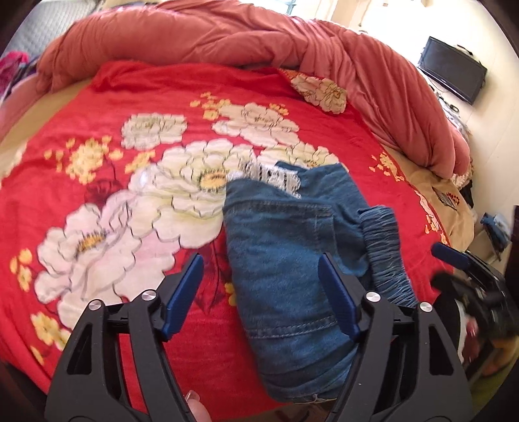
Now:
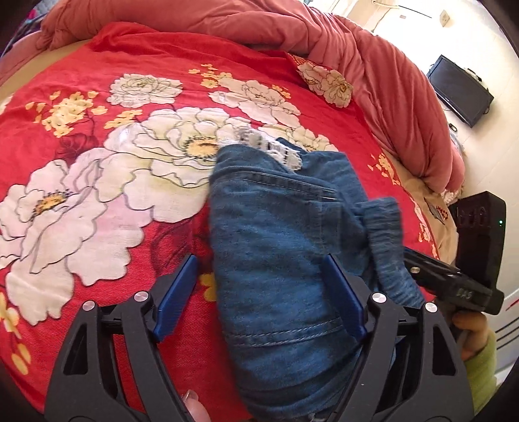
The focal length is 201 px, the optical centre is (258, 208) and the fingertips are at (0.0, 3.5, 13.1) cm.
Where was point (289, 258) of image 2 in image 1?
[290, 268]
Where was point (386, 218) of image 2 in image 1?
[382, 229]
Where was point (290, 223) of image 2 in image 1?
[292, 240]
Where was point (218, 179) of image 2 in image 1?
[229, 211]
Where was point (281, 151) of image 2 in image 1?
[280, 176]
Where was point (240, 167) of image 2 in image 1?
[245, 200]
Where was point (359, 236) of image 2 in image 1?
[358, 244]
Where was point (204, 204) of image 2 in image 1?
[220, 229]
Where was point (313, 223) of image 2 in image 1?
[311, 238]
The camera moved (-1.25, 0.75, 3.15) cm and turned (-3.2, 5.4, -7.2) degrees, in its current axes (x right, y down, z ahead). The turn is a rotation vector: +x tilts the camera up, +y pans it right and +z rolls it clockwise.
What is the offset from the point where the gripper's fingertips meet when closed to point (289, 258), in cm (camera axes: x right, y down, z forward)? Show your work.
Match in image 1: (290, 268)
Lens distortion: small
Without the rotation = (290, 268) rotated by (3.2, -5.4, 7.2) degrees = (264, 258)
Shift in x = 264 - 289 = -25 px
Pixels from centre = 264 - 258 = 6 px
Depth = (focal length * move right - pixels from centre * move ahead) / shift = (201 * (-1.25) - 6 * 3.15) / (-25) = (-251.25 - 18.9) / (-25) = -270.15 / (-25) = 10.8 cm
Right of the camera = (x - centre x) * depth / focal length = (289 - 258) * 10.8 / 201 = 1.7 cm
Down from the camera = (y - centre y) * depth / focal length = (258 - 208) * 10.8 / 201 = 2.7 cm
From the fingertips = (right, down, depth) - fingertips = (1.7, 2.7, 10.8) - (0.0, 3.5, 13.1) = (1.7, -0.8, -2.3) cm
Between the fingers? maybe
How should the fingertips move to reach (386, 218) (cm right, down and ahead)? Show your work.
Match in image 1: (382, 229)
Lens distortion: too large to triangulate
Depth by eye: about 12.9 cm
Right of the camera: about 9.6 cm
Down from the camera: about 0.7 cm
From the fingertips = (right, down, depth) - fingertips = (9.6, 0.7, 12.9) - (0.0, 3.5, 13.1) = (9.6, -2.8, -0.2) cm
Between the fingers? no
